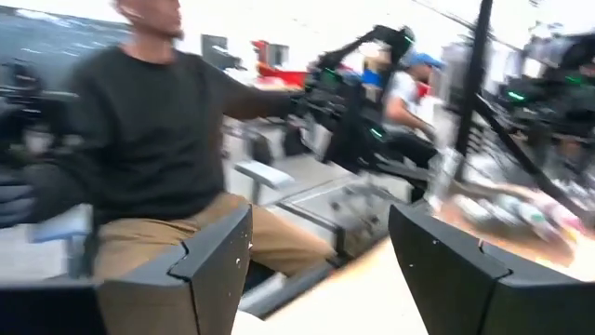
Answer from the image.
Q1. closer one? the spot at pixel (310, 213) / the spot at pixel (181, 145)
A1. The spot at pixel (181, 145), I think.

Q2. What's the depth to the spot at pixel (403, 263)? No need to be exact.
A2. It's roughly 0.09 m from the lens.

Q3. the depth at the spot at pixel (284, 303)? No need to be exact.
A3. 0.36 m from the camera.

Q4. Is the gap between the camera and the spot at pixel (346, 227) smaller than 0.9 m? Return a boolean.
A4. true

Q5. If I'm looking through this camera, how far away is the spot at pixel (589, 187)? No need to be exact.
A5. Around 0.54 m.

